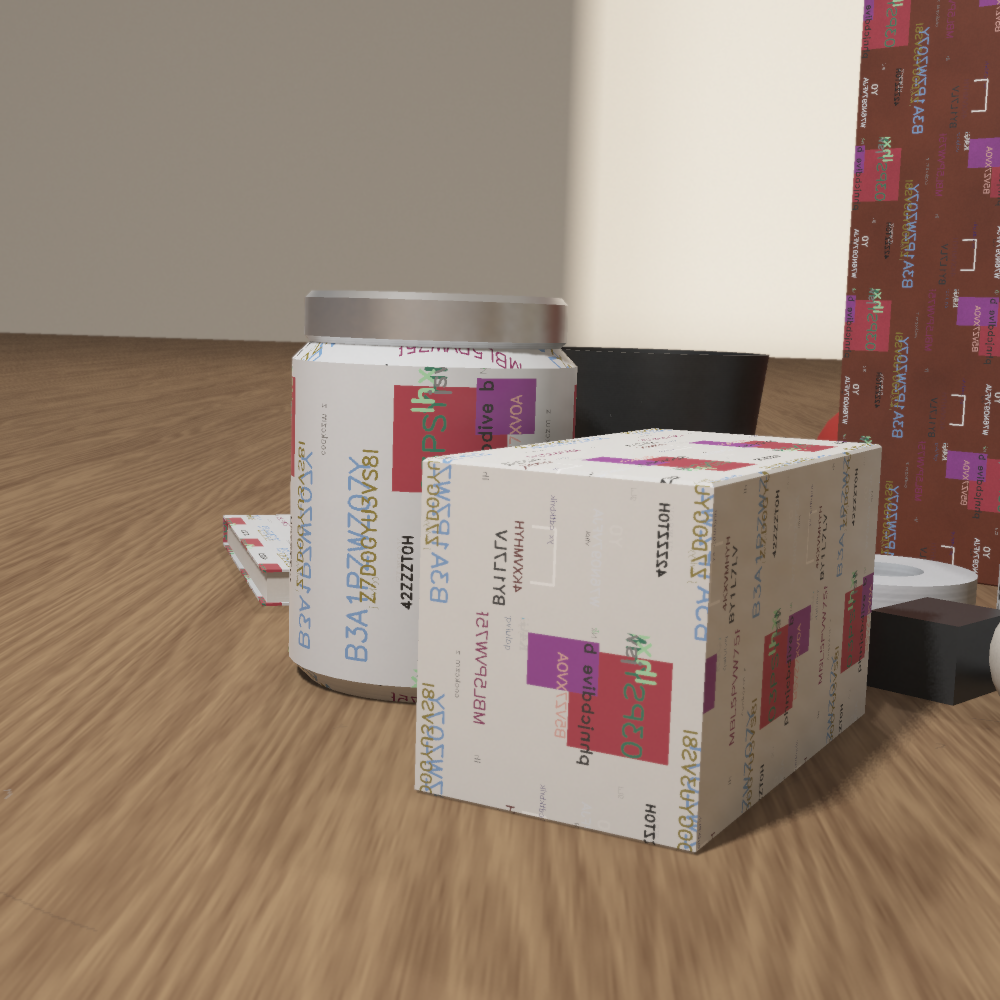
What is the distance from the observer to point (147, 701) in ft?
1.31

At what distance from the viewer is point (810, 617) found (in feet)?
1.15

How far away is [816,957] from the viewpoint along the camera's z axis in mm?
250

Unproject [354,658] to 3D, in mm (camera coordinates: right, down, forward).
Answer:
(-41, 45, 402)

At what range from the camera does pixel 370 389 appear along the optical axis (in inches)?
15.41

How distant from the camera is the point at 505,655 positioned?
0.31m

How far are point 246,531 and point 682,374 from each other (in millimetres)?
234

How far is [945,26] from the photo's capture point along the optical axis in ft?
2.02

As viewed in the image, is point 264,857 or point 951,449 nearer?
point 264,857

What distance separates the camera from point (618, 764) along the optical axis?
30.2cm

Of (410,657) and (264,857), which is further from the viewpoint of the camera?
(410,657)

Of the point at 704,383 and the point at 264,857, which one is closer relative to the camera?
the point at 264,857

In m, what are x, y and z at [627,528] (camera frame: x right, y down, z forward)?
(0.026, 0.006, 0.296)

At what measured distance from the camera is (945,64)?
2.024 feet

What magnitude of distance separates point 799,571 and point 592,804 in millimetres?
78

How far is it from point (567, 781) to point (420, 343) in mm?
137

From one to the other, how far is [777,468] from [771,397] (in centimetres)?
191.2
